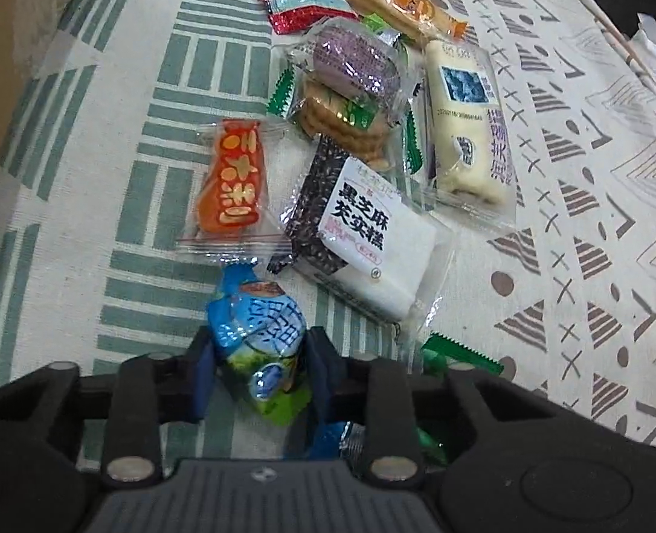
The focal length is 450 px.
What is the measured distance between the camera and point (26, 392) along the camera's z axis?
0.250ft

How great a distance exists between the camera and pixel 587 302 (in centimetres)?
25.5

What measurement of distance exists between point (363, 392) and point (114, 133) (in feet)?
0.469

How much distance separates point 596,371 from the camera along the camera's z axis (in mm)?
240

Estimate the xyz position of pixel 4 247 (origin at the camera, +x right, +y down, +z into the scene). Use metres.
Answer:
(-0.116, -0.005, 0.132)

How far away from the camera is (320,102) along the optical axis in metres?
0.188

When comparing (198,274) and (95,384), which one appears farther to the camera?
(198,274)

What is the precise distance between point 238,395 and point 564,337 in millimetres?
190

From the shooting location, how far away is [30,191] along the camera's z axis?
14.2 centimetres

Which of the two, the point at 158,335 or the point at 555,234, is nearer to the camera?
the point at 158,335

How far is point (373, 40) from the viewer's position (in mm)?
190

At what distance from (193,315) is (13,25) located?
4.80 inches

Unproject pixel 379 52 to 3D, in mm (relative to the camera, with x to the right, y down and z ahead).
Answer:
(26, -98, 190)

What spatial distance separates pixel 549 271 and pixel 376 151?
133 millimetres

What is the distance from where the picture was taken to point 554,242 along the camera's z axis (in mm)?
260

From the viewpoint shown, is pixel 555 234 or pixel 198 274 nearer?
pixel 198 274

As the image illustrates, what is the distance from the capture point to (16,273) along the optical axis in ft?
0.434
